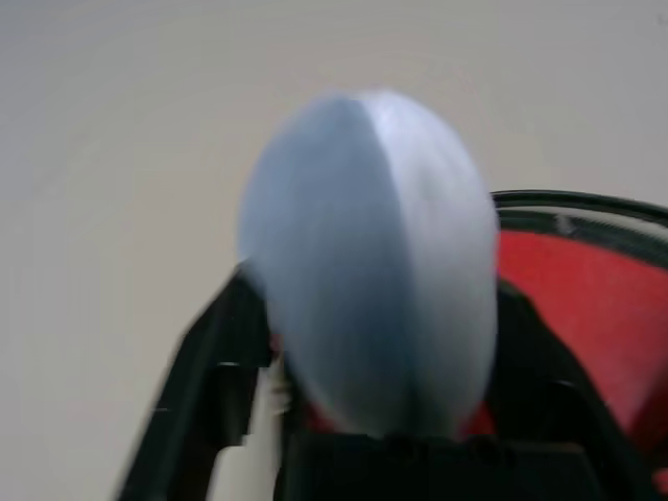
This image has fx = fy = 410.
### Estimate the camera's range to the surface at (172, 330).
Somewhere near 20.0 centimetres.

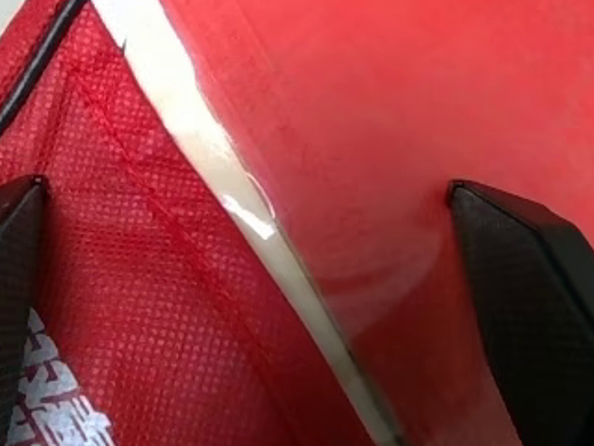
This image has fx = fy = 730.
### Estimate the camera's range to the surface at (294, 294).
Somewhere near 13.1 centimetres.

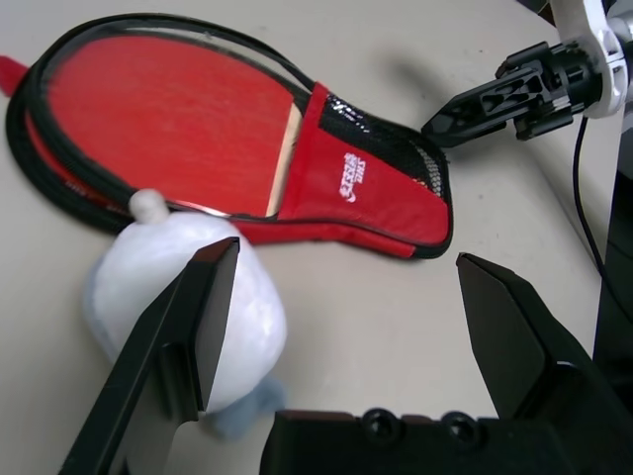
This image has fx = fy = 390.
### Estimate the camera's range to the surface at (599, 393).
Somewhere near 7.1 centimetres.

